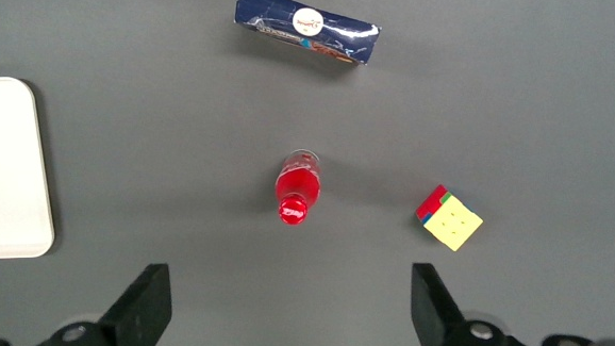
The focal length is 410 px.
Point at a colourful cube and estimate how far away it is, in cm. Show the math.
Pixel: (446, 217)
Edge pixels: (427, 200), (468, 237)
Apparent span = sqrt((468 - 427)^2 + (237 - 200)^2) = 55 px
True span: about 7.1 cm
Depth = focal length * true span / apparent span = 410 * 7.1 / 55 = 52.9 cm
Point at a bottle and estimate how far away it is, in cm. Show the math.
Pixel: (297, 188)
Edge pixels: (276, 186), (319, 186)
Apparent span = 319 - 276 = 43 px
True span: about 5.0 cm
Depth = focal length * true span / apparent span = 410 * 5.0 / 43 = 47.7 cm
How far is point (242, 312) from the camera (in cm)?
62.0
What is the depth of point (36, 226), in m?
0.603
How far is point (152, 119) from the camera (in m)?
0.579
